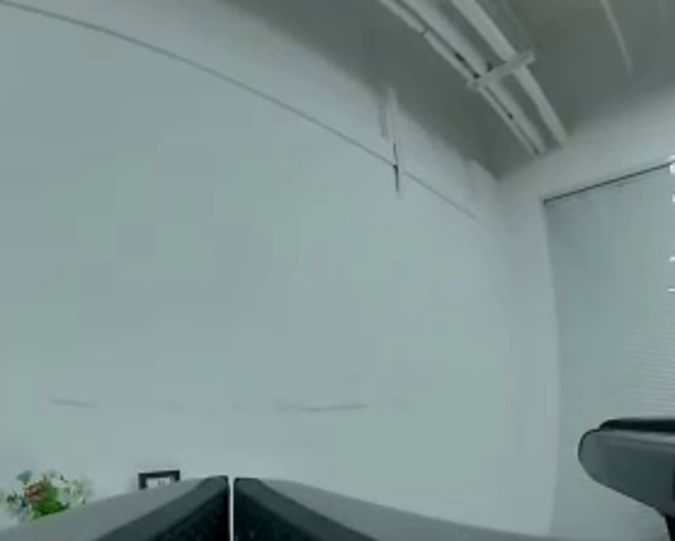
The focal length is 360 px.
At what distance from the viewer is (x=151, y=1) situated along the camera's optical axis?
3.458 feet

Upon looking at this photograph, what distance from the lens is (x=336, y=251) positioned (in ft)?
4.540

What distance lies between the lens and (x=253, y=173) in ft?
3.895

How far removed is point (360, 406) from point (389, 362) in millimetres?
239

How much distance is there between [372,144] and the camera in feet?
5.683

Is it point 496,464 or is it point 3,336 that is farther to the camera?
point 496,464

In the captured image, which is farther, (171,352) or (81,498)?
(171,352)

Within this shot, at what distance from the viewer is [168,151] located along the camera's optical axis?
97.6 cm

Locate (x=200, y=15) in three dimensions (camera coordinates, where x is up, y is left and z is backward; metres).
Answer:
(0.995, 0.464, -1.197)

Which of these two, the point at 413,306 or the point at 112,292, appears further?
the point at 413,306

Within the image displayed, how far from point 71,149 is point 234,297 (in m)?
0.615

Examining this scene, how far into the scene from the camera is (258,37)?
1.391 metres

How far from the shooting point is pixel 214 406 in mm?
912

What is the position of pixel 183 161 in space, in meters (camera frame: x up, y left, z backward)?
(0.336, 0.442, -1.005)

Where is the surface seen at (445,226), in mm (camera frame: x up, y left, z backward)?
(238, -591, -2064)

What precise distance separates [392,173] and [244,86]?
829mm

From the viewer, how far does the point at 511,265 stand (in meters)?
2.710

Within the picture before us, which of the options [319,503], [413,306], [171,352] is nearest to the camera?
[319,503]

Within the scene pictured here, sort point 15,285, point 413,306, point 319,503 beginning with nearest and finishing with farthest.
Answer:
point 319,503
point 15,285
point 413,306

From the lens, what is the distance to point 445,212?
6.911 ft

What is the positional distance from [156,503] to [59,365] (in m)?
0.826

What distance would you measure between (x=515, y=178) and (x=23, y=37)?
10.080ft

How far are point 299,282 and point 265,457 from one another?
1.867ft
